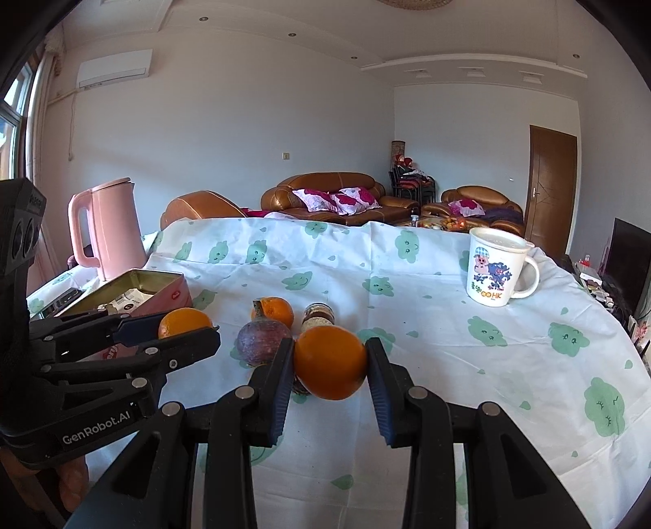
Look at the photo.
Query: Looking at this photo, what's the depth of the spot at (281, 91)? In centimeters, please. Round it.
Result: 244 centimeters
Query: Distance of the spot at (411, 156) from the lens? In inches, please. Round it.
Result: 161 inches
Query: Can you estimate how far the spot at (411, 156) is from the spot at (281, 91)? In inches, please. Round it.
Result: 107 inches
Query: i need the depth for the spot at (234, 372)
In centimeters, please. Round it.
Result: 21 centimeters
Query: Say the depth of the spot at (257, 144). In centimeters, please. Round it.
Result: 250 centimeters
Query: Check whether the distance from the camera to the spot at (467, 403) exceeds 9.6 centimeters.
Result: yes
